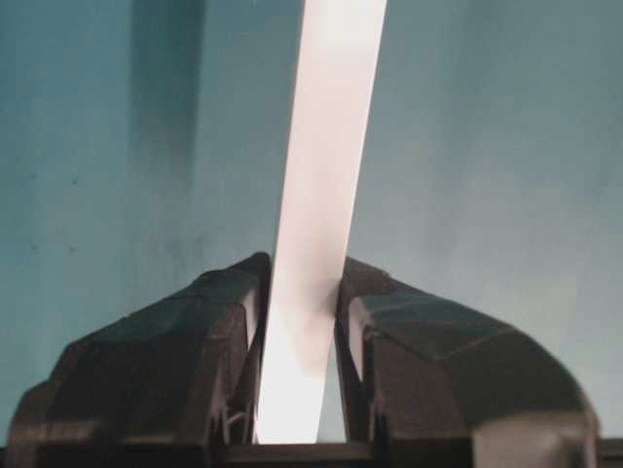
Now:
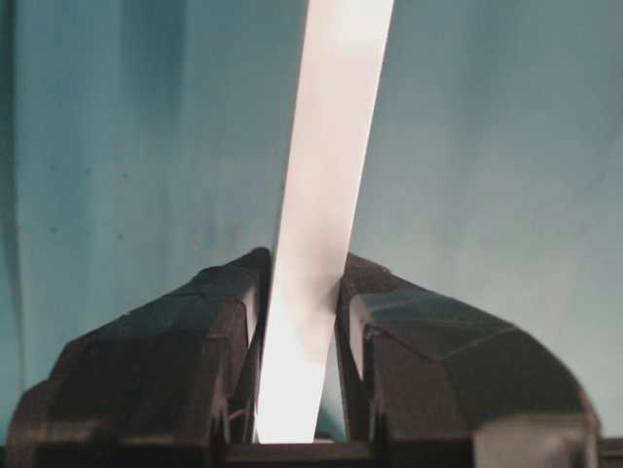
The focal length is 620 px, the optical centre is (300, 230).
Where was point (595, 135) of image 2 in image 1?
[594, 134]
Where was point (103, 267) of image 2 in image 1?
[48, 292]
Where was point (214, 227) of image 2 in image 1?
[172, 245]
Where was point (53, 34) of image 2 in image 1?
out of view
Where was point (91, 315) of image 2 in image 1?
[34, 347]
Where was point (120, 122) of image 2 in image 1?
[63, 127]
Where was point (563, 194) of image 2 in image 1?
[560, 202]
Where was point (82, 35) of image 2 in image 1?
[18, 29]
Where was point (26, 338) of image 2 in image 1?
out of view
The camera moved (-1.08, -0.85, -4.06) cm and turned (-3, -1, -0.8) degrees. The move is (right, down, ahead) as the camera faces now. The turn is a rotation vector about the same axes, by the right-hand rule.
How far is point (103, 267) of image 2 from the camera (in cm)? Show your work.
Same point in image 1: (48, 292)
Lens distortion: small
Without the rotation = (48, 292) rotated by (3, 1, 0.8) degrees = (61, 256)
Disparity in x = 61 - 103 = -42 px
Pixels from centre = 61 - 300 = -239 px
Depth = (focal length × move right - pixels from centre × move ahead) / disparity = (620 × (-1.08) - (-239) × (-4.06)) / (-42) = (-669.6 - 970.34) / (-42) = -1639.94 / (-42) = 39.0 cm
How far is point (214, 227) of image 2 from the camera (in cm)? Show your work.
Same point in image 1: (172, 245)
Lens distortion: small
Without the rotation = (172, 245) rotated by (3, 1, 0.8) degrees = (183, 211)
Disparity in x = 183 - 214 = -31 px
Pixels from centre = 183 - 300 = -117 px
Depth = (focal length × move right - pixels from centre × move ahead) / disparity = (620 × (-1.08) - (-117) × (-4.06)) / (-31) = (-669.6 - 475.02) / (-31) = -1144.62 / (-31) = 36.9 cm
